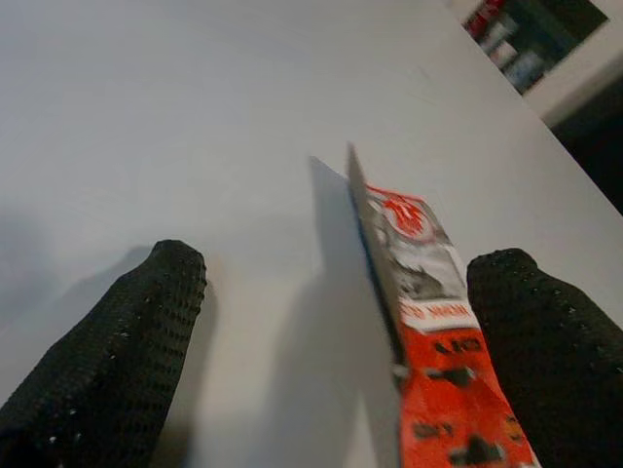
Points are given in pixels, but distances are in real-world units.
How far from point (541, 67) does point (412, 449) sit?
1010 mm

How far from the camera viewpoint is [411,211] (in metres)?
0.16

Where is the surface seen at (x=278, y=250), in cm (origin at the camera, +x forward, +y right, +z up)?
(12.2, -1.0, -0.6)

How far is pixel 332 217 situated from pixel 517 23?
0.98 meters

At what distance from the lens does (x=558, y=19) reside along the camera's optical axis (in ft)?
2.62

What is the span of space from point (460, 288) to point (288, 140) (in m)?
0.09

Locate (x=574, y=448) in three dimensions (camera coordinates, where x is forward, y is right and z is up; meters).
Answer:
(0.063, 0.042, -0.035)

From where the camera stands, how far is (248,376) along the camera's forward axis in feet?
0.32

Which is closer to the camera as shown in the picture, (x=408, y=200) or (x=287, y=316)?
(x=287, y=316)

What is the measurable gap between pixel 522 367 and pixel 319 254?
69mm

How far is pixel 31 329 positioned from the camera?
78 mm

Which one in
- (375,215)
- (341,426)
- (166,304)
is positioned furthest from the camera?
(375,215)

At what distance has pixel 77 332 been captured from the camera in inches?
2.49

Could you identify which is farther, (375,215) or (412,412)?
(375,215)

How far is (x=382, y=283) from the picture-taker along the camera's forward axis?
0.13 metres

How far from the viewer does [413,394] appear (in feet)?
0.35

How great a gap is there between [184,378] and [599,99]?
3.274 ft

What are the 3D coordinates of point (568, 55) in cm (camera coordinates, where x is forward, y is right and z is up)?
(80.9, 53.4, 36.2)

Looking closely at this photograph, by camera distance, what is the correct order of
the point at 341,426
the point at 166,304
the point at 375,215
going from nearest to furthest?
the point at 166,304
the point at 341,426
the point at 375,215

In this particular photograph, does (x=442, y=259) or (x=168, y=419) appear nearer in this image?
(x=168, y=419)

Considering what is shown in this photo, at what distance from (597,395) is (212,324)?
3.11 inches

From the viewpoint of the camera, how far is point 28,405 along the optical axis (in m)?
0.05

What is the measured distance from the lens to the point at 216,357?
95 millimetres
